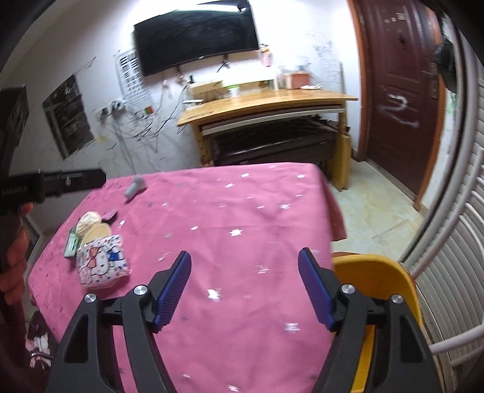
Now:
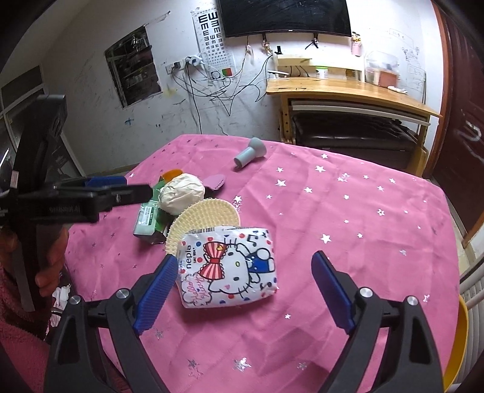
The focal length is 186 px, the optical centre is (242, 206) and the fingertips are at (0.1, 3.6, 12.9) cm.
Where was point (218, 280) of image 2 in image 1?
[94, 268]
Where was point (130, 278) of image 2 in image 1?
[67, 289]
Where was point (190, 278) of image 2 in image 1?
[83, 269]
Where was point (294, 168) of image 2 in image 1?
[162, 190]
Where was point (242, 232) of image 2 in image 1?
[106, 239]
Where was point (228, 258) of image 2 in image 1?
[98, 255]
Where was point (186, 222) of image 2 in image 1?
[86, 242]
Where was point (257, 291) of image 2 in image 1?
[113, 272]
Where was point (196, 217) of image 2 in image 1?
[89, 237]
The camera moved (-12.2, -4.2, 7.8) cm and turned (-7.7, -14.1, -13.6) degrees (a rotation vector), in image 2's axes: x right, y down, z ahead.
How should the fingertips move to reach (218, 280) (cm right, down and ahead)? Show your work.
Same point in image 1: (94, 268)
Lens distortion: too large to triangulate
Depth: about 12.4 cm
Right of the camera: about -1.7 cm
Down from the camera: about 5.3 cm
Offset = (right, down, depth) - fingertips = (-1.7, 5.3, 12.4) - (0.1, 3.6, 12.9) = (-1.8, 1.7, -0.5) cm
Would closing now pinch that exact spot? maybe
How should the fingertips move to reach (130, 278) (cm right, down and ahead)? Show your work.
Same point in image 1: (67, 289)
Lens distortion: too large to triangulate
Depth: about 16.2 cm
Right of the camera: about -12.0 cm
Down from the camera: about 7.8 cm
Offset = (right, down, depth) - fingertips = (-12.0, 7.8, 16.2) - (0.1, 3.6, 12.9) = (-12.1, 4.2, 3.3) cm
Would closing now pinch that exact spot? no
